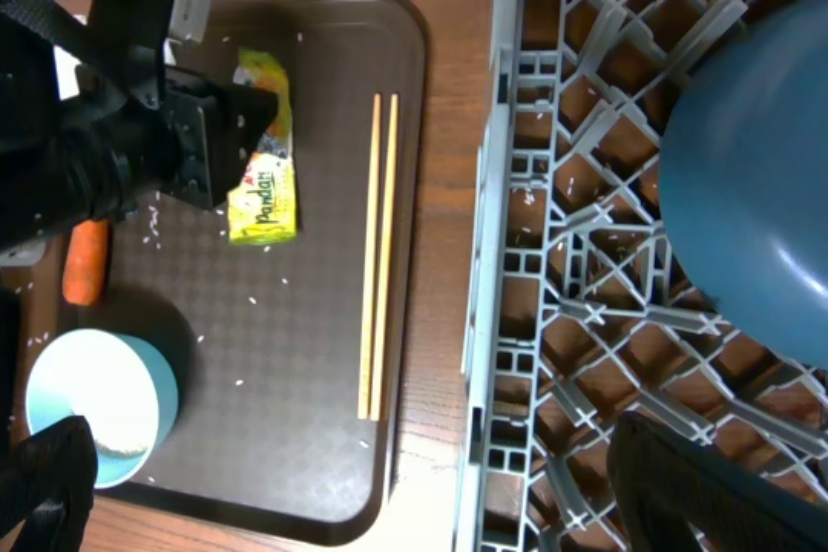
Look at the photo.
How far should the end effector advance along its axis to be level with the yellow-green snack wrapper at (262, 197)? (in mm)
Depth-wise, along the approach, the yellow-green snack wrapper at (262, 197) lies in front of the fingers by 291 millimetres.
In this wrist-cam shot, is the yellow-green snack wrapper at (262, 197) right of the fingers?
no
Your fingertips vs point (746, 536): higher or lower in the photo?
In the photo, the fingertips appear higher than point (746, 536).
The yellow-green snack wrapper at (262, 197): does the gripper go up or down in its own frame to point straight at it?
In the gripper's own frame, pointing straight at the yellow-green snack wrapper at (262, 197) requires the gripper to move down.
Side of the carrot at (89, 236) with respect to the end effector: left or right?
For alignment with the carrot at (89, 236), the direction of travel is left.
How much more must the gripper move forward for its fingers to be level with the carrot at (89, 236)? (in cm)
Only counting the approach direction, the carrot at (89, 236) is forward of the fingertip plane by 31 centimetres.
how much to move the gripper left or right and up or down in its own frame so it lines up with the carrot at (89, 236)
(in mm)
Aligning the claw with the carrot at (89, 236) in the gripper's frame takes 220 millimetres to the left and 70 millimetres down.
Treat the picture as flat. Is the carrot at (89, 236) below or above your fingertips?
In the picture, the carrot at (89, 236) is above the fingertips.
